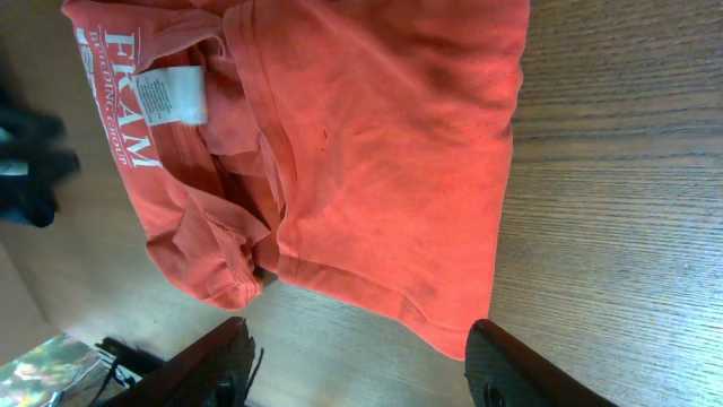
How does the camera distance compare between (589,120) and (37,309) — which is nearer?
(589,120)

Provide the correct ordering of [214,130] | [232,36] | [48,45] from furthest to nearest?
[48,45] > [214,130] > [232,36]

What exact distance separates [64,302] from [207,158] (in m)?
0.69

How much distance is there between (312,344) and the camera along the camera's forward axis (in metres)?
0.33

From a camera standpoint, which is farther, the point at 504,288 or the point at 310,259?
the point at 310,259

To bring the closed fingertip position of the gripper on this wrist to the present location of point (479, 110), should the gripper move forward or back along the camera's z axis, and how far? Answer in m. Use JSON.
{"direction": "forward", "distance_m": 0.053}

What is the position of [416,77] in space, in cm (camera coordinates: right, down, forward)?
(2.4, -5.2, 15.3)

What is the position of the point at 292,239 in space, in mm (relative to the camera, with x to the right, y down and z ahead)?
(-45, 25, 248)

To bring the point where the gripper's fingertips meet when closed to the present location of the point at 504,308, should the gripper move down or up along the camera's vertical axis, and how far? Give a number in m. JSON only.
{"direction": "down", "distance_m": 0.028}

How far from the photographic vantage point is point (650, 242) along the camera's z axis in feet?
0.54

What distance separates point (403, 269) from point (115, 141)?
0.24m

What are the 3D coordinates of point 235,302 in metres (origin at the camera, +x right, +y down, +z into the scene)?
(-0.103, 0.084, 0.307)

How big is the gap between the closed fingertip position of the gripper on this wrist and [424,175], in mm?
96

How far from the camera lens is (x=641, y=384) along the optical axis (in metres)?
0.19

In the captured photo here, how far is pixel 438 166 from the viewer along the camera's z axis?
0.17m

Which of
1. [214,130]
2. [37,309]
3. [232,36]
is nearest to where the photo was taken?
[232,36]

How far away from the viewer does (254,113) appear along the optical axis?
206mm

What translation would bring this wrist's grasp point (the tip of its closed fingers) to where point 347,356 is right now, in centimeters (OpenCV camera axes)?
(-0.9, 9.6, 21.6)

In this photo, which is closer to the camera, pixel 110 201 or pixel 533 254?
pixel 533 254

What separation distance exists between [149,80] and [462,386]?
28.9 cm

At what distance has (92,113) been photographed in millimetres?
385

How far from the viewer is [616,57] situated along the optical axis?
0.486 feet

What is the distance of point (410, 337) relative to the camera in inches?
10.42

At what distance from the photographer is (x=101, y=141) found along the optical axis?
0.40 metres

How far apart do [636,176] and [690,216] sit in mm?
26

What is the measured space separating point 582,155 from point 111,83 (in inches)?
12.02

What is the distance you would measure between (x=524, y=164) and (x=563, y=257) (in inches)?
2.08
